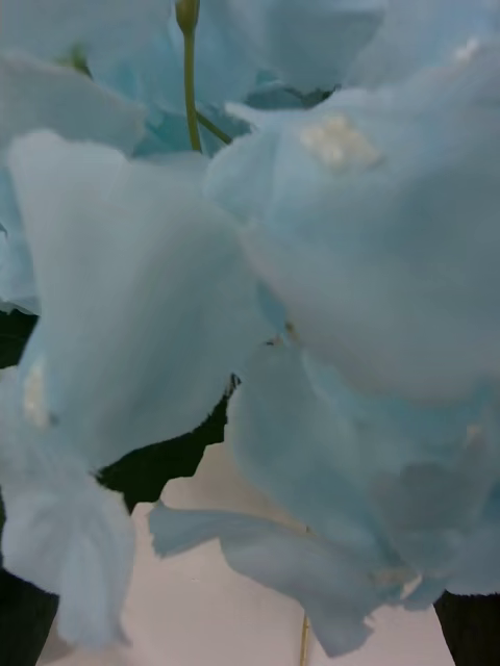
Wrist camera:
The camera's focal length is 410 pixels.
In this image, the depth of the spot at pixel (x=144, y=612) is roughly 186 millimeters.
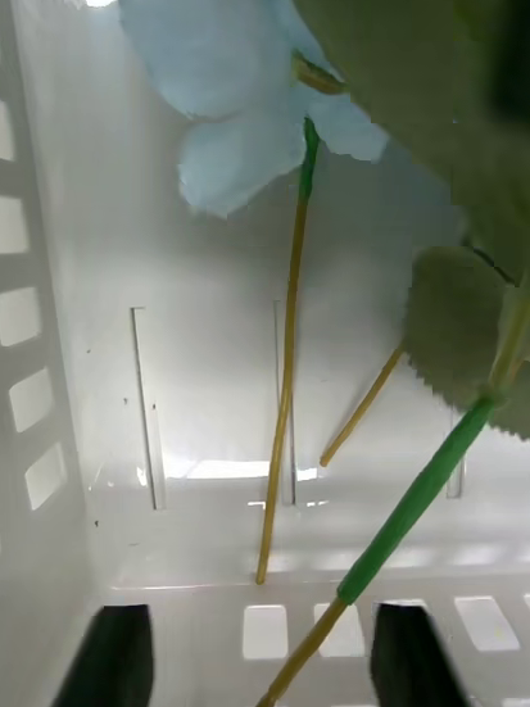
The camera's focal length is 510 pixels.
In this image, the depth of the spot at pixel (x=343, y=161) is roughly 158 millimeters.
